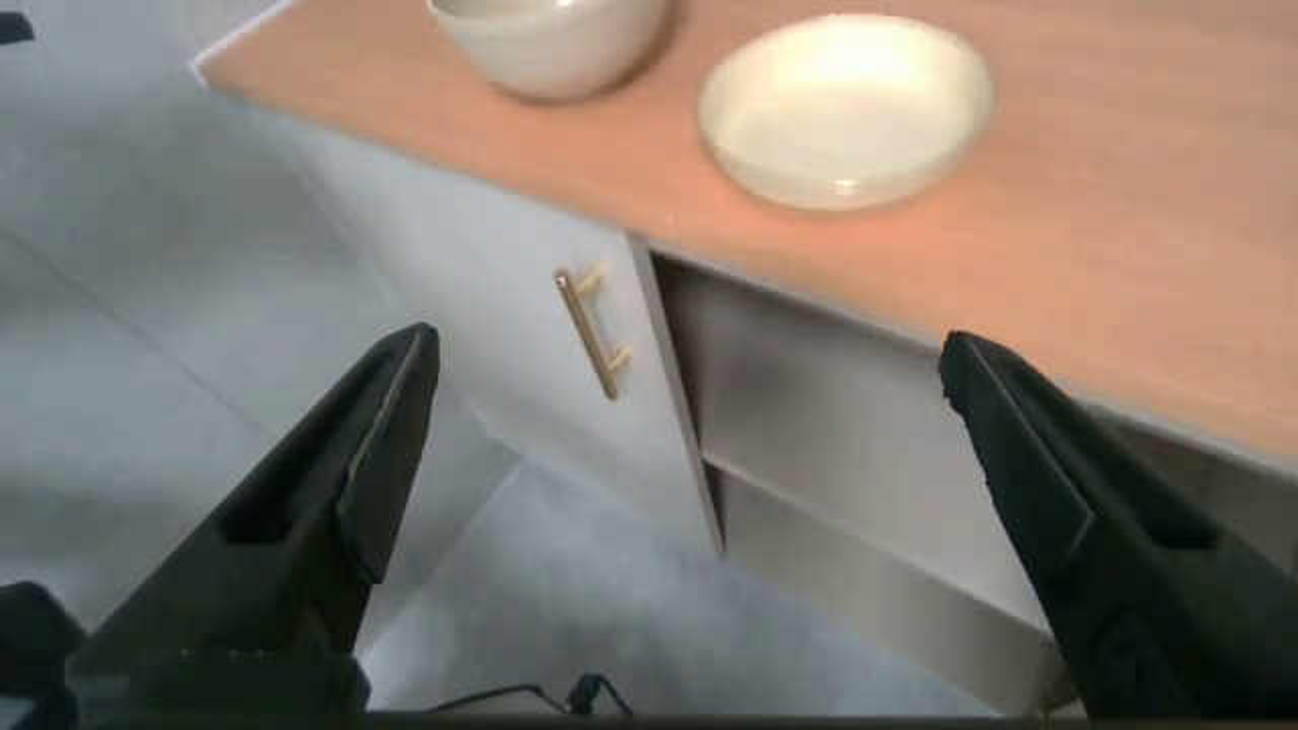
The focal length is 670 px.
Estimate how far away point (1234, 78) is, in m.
0.363
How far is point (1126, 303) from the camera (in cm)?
27.8
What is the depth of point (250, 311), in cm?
67.3
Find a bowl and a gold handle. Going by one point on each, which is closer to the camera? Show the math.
Bowl: at (844, 108), depth ≈ 38.2 cm
Gold handle: at (574, 290), depth ≈ 44.5 cm
Comparison: 38.2 < 44.5
Closer to the camera: bowl
